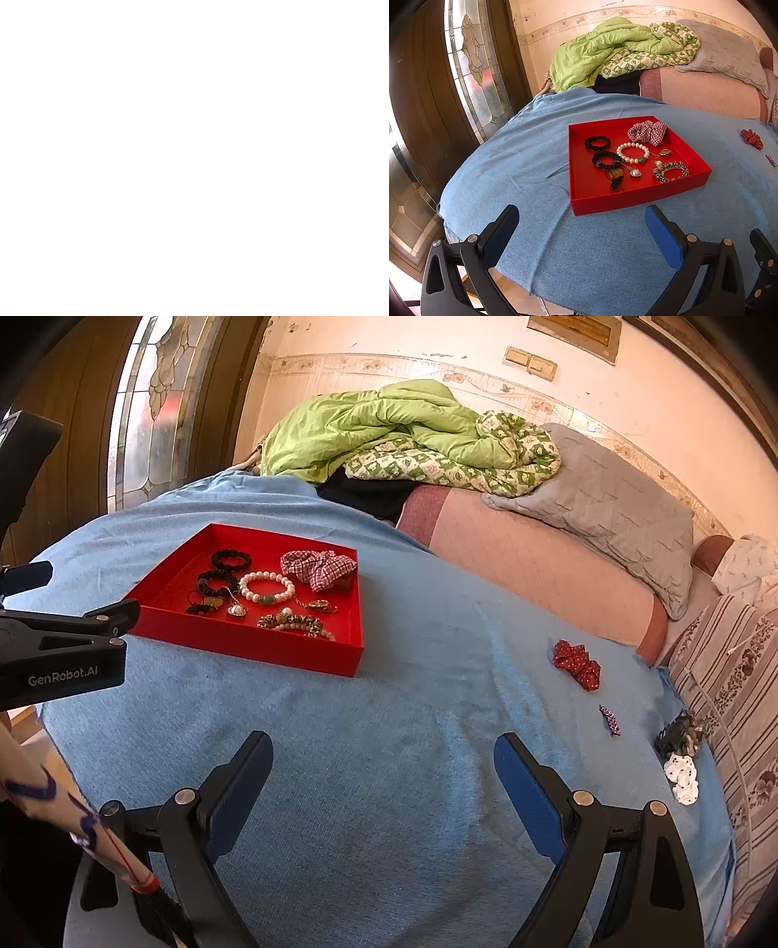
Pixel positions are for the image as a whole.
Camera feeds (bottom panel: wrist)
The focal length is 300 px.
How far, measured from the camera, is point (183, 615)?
0.209m

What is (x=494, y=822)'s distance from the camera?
6.85 inches

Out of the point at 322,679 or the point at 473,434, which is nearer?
the point at 322,679

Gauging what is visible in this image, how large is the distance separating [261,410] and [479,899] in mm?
1565

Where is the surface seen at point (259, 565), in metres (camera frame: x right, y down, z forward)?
(-0.171, -0.117, 0.373)

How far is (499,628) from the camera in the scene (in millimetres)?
439

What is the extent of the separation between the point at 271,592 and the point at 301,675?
0.135m

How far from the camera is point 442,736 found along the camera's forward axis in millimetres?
241

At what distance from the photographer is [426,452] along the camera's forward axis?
638 millimetres

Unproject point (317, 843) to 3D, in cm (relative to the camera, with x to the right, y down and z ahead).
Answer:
(-3.8, 11.1, 14.5)

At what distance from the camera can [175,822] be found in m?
0.053

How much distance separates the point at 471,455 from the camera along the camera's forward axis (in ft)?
1.910

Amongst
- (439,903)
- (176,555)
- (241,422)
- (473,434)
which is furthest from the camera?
(241,422)

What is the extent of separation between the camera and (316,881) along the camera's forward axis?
125 mm

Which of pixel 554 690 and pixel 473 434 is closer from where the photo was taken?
pixel 554 690

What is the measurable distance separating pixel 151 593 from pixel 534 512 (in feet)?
2.460

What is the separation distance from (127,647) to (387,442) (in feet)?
2.572
